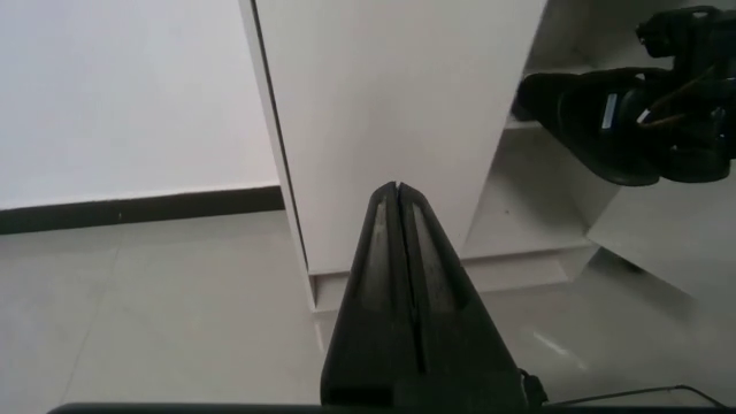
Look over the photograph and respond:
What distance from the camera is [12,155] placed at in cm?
58.8

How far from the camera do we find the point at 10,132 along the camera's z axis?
56.1cm

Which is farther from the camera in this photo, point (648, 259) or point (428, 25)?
point (648, 259)

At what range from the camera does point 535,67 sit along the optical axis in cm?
54.5

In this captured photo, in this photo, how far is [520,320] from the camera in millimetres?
632

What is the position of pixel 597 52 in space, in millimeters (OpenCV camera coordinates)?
(338, -234, 541)

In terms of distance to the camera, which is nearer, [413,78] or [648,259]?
[413,78]

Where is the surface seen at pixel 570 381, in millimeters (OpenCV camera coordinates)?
(317, 263, 574)

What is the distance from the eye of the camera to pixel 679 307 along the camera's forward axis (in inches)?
25.69

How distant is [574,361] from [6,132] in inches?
37.45

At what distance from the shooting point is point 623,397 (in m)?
0.564

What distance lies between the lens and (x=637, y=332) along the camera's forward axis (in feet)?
2.044

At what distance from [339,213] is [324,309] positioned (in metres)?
0.250

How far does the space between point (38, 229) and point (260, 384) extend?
0.514 meters

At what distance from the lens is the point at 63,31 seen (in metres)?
0.477

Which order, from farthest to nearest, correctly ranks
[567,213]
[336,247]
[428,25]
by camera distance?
[567,213], [336,247], [428,25]

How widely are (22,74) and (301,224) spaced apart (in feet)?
1.484

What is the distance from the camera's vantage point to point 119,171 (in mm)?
632

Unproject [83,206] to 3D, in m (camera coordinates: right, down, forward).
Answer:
(-0.508, -0.010, 0.662)

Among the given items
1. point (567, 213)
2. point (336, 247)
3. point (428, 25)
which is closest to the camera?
point (428, 25)

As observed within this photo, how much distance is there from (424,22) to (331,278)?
0.452 meters

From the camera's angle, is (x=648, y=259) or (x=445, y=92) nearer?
(x=445, y=92)

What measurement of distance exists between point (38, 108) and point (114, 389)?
0.429 meters
